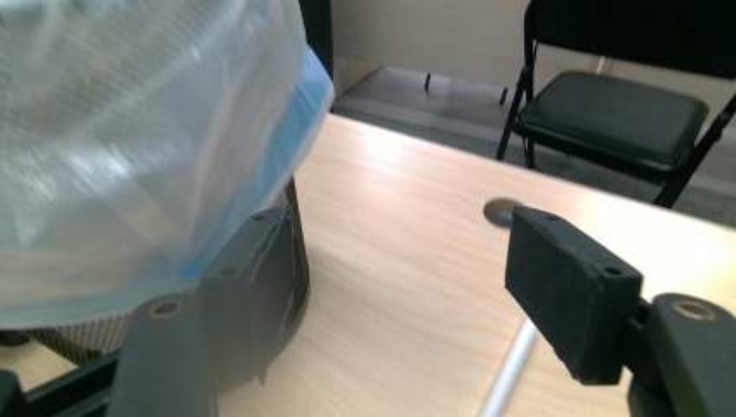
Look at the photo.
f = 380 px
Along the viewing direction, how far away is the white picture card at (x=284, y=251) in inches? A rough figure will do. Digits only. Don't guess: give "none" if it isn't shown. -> none
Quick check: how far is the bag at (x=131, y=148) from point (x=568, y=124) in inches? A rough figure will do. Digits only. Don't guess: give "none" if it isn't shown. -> 41
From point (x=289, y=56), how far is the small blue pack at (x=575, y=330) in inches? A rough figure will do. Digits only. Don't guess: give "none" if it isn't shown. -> none
